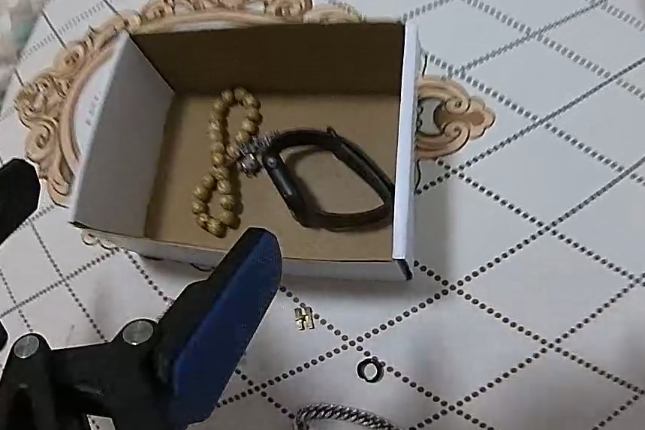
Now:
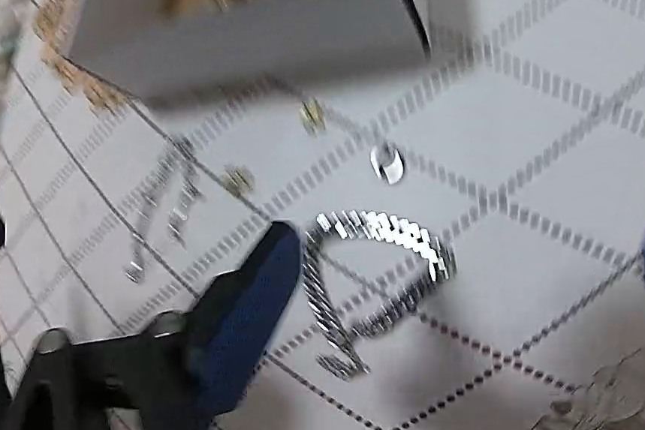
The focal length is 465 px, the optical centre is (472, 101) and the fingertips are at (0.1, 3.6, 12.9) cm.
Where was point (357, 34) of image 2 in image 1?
[356, 274]
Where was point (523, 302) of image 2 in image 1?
out of view
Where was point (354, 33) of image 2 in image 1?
[354, 274]
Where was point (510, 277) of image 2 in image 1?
out of view
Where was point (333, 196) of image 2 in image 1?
[321, 390]
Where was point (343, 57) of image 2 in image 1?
[337, 278]
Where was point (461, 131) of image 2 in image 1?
[432, 355]
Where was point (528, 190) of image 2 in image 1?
[479, 400]
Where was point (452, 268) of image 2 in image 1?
out of view
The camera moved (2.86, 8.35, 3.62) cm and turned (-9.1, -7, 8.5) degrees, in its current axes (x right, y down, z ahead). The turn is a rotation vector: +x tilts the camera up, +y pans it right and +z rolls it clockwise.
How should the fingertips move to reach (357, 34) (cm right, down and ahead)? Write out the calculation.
In image 1: (356, 274)
Lens distortion: too large to triangulate
Depth by eye ≈ 19.2 cm
Right of the camera ≈ -4.9 cm
Down from the camera ≈ -2.9 cm
Offset = (right, down, depth) - fingertips = (-4.9, -2.9, 19.2) - (0.1, 3.6, 12.9) = (-5.0, -6.5, 6.3) cm
Would the fingertips close on that exact spot? no
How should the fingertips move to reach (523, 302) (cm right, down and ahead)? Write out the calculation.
In image 1: out of view, so can't triangulate
Depth by eye ≈ 17.4 cm
Right of the camera ≈ 2.1 cm
Down from the camera ≈ 8.1 cm
Offset = (right, down, depth) - fingertips = (2.1, 8.1, 17.4) - (0.1, 3.6, 12.9) = (2.0, 4.5, 4.5) cm
Would the fingertips close on that exact spot? no
